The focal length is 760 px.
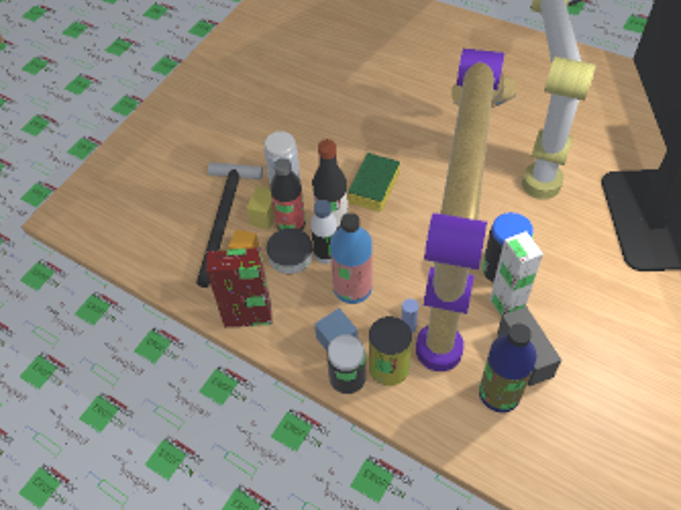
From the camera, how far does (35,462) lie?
1.99 metres

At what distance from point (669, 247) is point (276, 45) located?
0.93 meters

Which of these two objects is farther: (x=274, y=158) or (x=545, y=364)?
(x=274, y=158)

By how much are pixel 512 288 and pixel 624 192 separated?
0.37 meters

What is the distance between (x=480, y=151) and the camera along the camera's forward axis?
1015mm

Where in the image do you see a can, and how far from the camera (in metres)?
[290,251], 1.379 metres

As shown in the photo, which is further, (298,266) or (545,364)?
(298,266)

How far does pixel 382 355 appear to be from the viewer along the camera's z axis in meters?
1.18

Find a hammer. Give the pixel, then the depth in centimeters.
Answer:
(225, 207), 145.4 centimeters

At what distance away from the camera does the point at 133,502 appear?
76.11 inches

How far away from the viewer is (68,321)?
2235 millimetres

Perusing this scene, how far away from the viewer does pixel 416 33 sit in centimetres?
174.7

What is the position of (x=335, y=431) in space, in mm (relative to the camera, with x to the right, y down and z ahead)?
(-18, 466, 2034)

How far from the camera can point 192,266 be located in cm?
140.9

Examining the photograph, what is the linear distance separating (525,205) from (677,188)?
0.26 metres

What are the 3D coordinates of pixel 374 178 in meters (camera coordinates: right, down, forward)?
(0.062, -0.147, 1.464)

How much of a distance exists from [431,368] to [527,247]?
251mm

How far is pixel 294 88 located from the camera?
1.66 meters

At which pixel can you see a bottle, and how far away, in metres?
(331, 180), 1.303 metres
